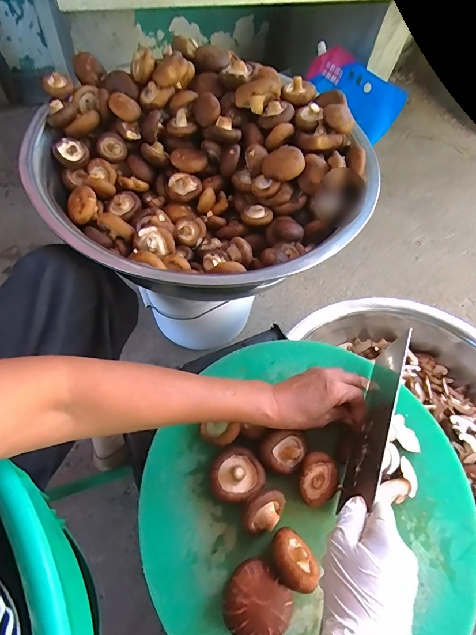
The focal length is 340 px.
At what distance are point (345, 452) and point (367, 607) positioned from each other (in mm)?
217

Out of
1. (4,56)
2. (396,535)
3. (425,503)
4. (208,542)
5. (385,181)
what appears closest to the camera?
(396,535)

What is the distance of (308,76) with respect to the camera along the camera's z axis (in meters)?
1.014

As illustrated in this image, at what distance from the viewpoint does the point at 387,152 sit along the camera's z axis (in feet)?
4.415

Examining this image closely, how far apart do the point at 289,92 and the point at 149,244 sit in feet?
1.147

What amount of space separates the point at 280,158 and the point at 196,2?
1.213ft

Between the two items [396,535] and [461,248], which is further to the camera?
[461,248]

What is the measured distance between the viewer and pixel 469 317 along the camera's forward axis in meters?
1.035

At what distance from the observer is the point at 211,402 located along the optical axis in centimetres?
34.9

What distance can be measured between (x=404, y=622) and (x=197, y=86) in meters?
0.709

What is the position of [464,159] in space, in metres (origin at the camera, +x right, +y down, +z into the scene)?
(0.929, -0.648, 1.395)

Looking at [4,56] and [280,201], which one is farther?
[4,56]

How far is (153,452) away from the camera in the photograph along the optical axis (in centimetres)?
43.0

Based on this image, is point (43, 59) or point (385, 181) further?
point (385, 181)

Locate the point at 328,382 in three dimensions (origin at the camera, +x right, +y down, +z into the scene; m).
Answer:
(0.106, 0.077, 0.399)

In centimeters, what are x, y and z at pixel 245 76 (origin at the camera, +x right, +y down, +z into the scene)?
(1.2, -38.2, 54.0)

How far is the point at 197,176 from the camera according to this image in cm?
55.7

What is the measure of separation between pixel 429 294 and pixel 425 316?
1.174 feet

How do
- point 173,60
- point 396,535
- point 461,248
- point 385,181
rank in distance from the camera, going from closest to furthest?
1. point 396,535
2. point 173,60
3. point 461,248
4. point 385,181

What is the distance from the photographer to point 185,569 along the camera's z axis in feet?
1.229

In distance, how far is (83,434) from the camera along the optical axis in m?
0.309

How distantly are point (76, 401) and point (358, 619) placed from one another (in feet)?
0.893

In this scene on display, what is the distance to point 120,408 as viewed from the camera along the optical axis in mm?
309
